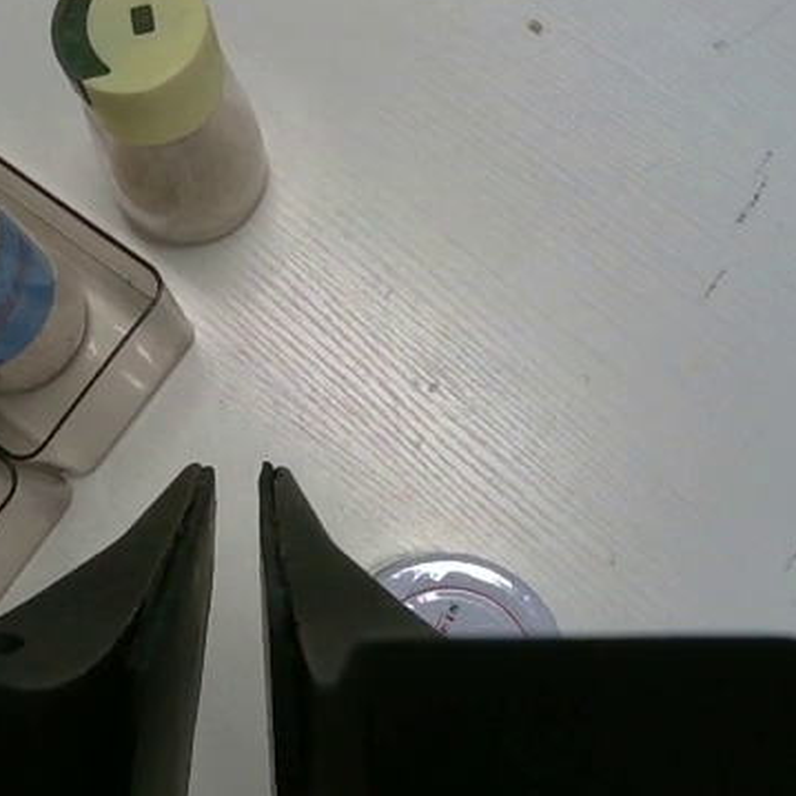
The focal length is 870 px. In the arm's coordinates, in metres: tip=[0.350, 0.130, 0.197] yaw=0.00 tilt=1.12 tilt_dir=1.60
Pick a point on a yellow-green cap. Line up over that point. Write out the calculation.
Yellow-green cap: at (131, 27)
Going straight down, the gripper lands at: (293, 544)
Gap right in the image ≈ -0.041 m
Gap up in the image ≈ 0.143 m
Image right, in the arm's axes = (cos(yaw), sin(yaw)) = (cos(0.00), sin(0.00)) = (1.000, 0.000)
Image up, in the arm's axes = (-sin(yaw), cos(yaw)) = (0.000, 1.000)
Move = gap right * image right + gap up * image up = -0.041 * (1.000, 0.000) + 0.143 * (0.000, 1.000) = (-0.041, 0.143) m
Goal = tip + move = (0.350, 0.130) + (-0.041, 0.143) = (0.309, 0.273) m
Distance to move = sqrt((-0.041)^2 + 0.143^2) = 0.149 m
Lined up before the move (within 0.02 m)? 0.149 >= 0.02, so no
